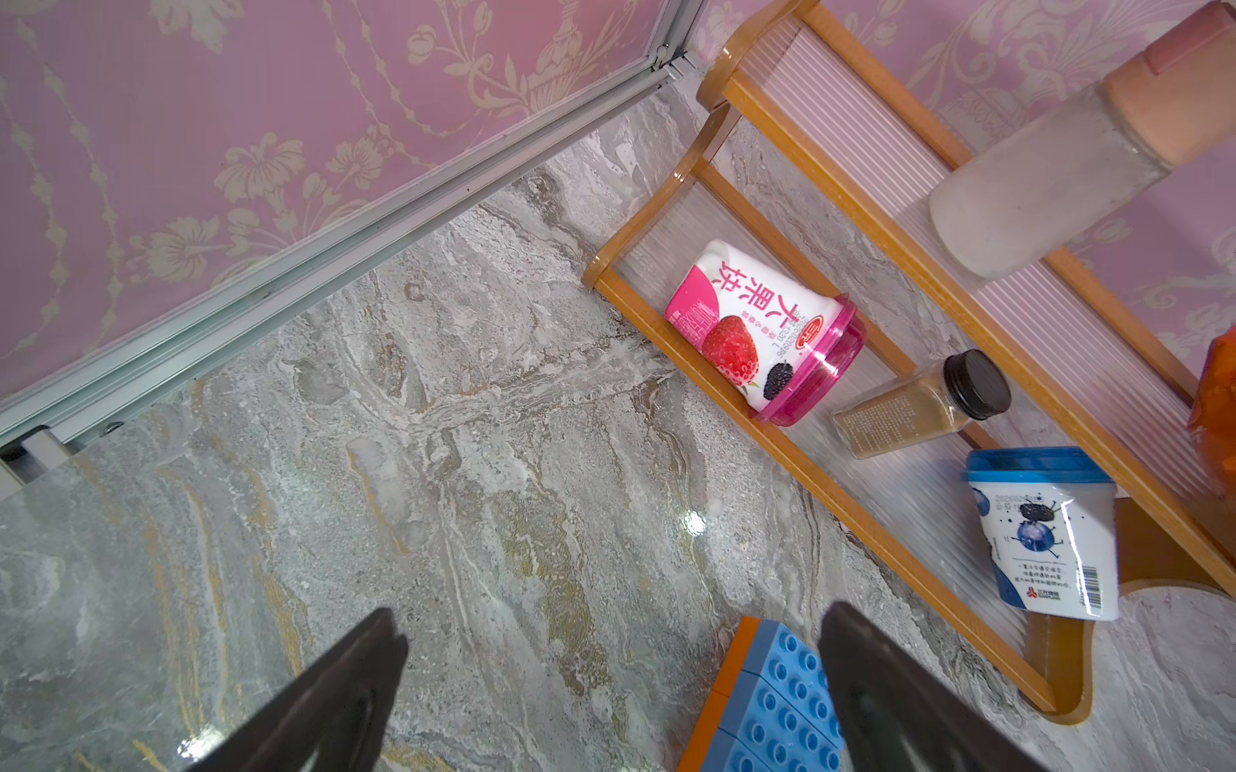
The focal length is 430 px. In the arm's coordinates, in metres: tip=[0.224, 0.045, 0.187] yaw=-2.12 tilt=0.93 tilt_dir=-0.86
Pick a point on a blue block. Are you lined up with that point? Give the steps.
Blue block: at (783, 661)
Spot straight below the gripper: (497, 594)
Offset right in the picture ≈ 0.161 m
Offset up in the picture ≈ -0.035 m
Picture right, in the arm's axes = (cos(yaw), sin(yaw)) = (cos(-2.12), sin(-2.12)) = (-0.522, -0.853)
Picture up, in the arm's axes = (-sin(yaw), cos(yaw)) = (0.853, -0.522)
Move = offset right × picture right + offset up × picture up = 0.161 × (-0.522, -0.853) + (-0.035) × (0.853, -0.522) = (-0.114, -0.119) m
Target = tip + move = (0.224, 0.045) + (-0.114, -0.119) = (0.110, -0.074) m
Length of the move = √((-0.114)² + (-0.119)²) = 0.165 m
Lined up (within 0.02 m)? 0.165 ≥ 0.02, so no
